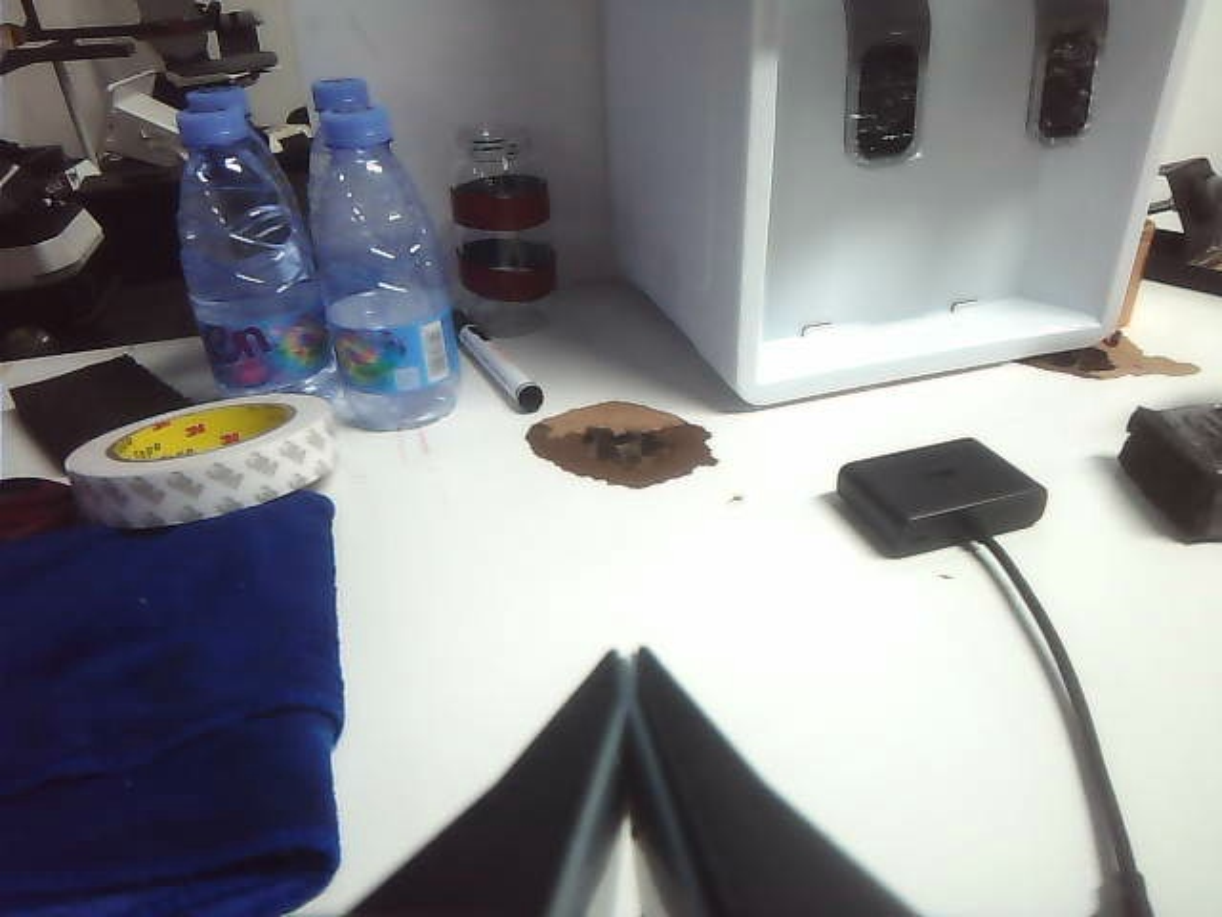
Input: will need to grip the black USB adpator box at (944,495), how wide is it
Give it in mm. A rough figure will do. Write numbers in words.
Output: Seventy-six millimetres.
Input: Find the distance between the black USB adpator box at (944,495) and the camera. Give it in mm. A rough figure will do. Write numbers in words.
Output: Three hundred sixty-eight millimetres.
